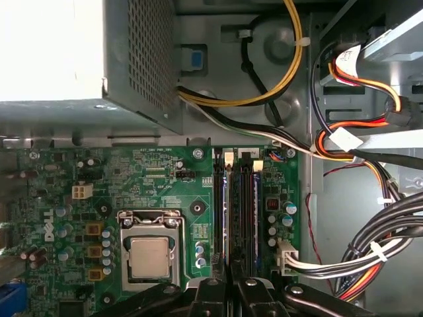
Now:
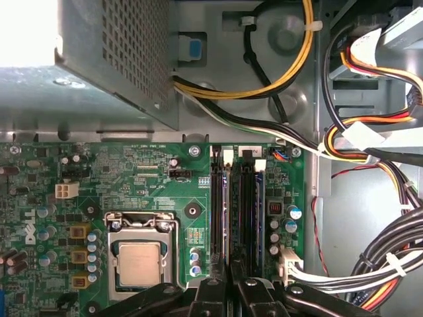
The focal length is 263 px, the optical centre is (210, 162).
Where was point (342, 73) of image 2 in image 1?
[330, 81]
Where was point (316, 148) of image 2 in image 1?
[309, 149]
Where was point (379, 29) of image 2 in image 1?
[359, 45]
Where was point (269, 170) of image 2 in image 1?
[266, 170]
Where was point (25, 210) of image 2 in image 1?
[44, 210]
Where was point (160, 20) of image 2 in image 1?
[167, 38]
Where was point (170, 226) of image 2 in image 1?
[177, 223]
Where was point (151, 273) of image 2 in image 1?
[160, 265]
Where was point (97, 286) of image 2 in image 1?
[111, 279]
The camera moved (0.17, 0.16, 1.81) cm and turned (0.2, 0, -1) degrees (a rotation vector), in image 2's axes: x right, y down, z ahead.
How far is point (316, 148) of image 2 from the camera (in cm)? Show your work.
In image 1: (309, 149)
Lens distortion: small
Corrected for the turn = (309, 149) rotated by (-0.2, 0, 1) degrees = (309, 152)
Parallax in x = 309 - 316 = -7 px, too small to triangulate
Depth by eye ≈ 17.5 cm
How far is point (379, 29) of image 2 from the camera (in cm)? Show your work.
In image 1: (359, 45)
Lens distortion: small
Corrected for the turn = (359, 45) rotated by (-0.2, 0, 1) degrees = (361, 49)
Parallax in y = 49 - 29 = 20 px
Pixels from centre = 49 - 162 = -113 px
Depth = (focal length × move down - pixels from centre × move ahead) / parallax = (263 × 0.16 - (-113) × 1.81) / 20 = (42.08 - (-204.53)) / 20 = 246.61 / 20 = 12.3 cm
